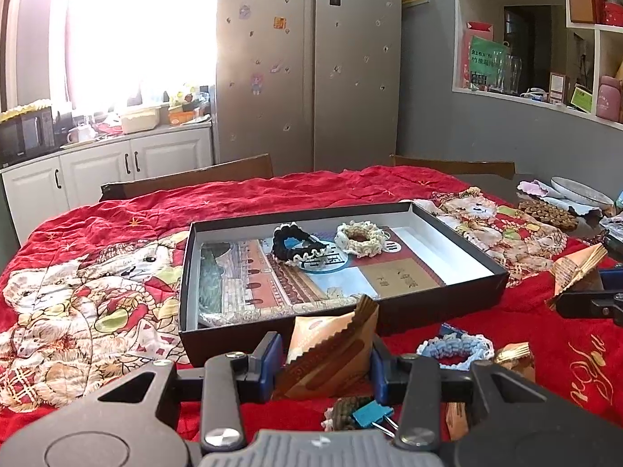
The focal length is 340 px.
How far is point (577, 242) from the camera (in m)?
0.470
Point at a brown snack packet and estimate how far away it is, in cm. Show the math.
Position in the image: (329, 350)
Opposite edges: (291, 342), (369, 355)
Size in pixels = sqrt((369 - 291)^2 + (355 - 342)^2) = 79 px
Actual size ≈ 3.1 cm
Depth = focal length * actual size / size in pixels = 340 * 3.1 / 79 = 13.3 cm
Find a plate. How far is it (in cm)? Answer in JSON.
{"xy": [562, 186], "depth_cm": 71.6}
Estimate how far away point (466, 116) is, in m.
1.262
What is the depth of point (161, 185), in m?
0.786
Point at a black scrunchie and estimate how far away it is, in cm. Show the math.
Position in the image: (287, 231)
Opposite edges: (272, 244), (317, 239)
Size in pixels = sqrt((317 - 272)^2 + (244 - 239)^2) = 45 px
Actual size ≈ 5.6 cm
Depth = focal length * actual size / size in pixels = 340 * 5.6 / 45 = 42.3 cm
